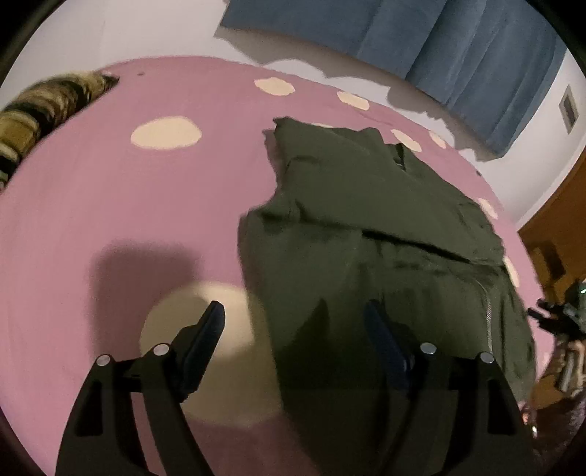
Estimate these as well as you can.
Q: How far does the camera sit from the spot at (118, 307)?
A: 0.121 metres
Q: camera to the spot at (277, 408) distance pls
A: 0.116 metres
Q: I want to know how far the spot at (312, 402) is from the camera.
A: 0.120 metres
